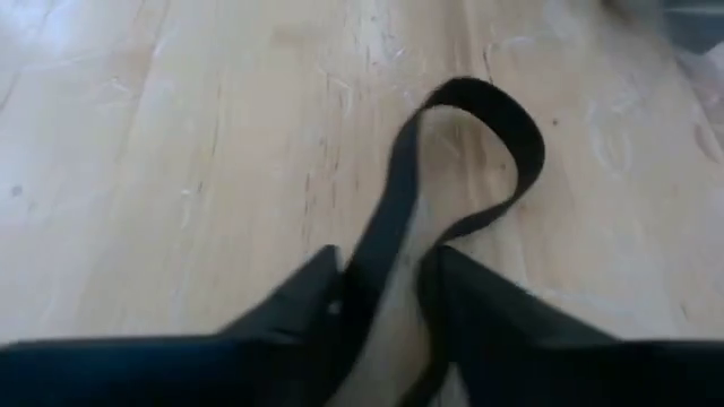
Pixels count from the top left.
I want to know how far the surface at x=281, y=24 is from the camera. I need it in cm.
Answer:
Roughly 14.5 cm.
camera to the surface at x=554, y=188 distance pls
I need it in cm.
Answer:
11.7 cm from the camera.
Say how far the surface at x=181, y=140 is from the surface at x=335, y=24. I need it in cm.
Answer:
About 7.2 cm, straight-line.
